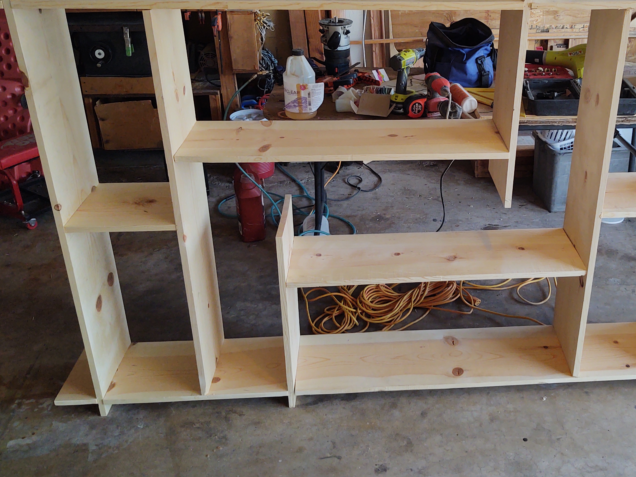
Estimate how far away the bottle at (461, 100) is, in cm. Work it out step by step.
Endpoints: (450, 83), (475, 110)
True size ≈ 14.3 cm
Size in the image = √((475 - 450)² + (110 - 83)²) = 37 px
Focal length ≈ 700 px
Distance from the camera = focal length · true size / size in the image = 700 · 14.3 / 37 = 270.5 cm
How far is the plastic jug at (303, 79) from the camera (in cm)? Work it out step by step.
Endpoints: (300, 48), (304, 119)
True size ≈ 26.8 cm
Size in the image = √((304 - 300)² + (119 - 48)²) = 71 px
Distance from the camera = focal length · true size / size in the image = 700 · 26.8 / 71 = 264.2 cm
